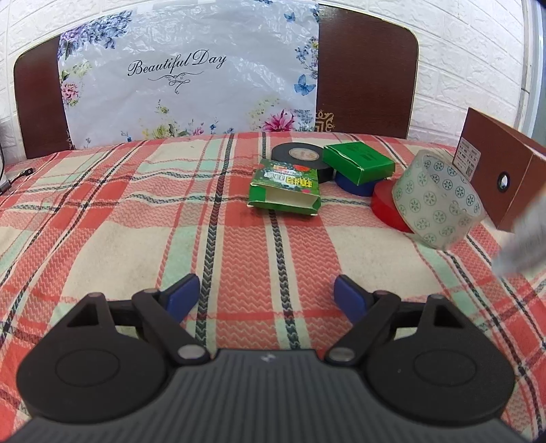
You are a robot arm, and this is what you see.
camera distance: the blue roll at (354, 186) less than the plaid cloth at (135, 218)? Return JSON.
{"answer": false}
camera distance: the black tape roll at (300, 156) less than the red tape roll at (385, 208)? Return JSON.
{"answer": false}
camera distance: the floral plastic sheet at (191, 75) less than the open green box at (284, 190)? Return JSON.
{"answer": false}
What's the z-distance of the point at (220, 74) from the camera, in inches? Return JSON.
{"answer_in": 14}
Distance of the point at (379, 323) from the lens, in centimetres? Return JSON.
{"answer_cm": 7}
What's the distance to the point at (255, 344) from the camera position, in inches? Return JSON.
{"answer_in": 5}
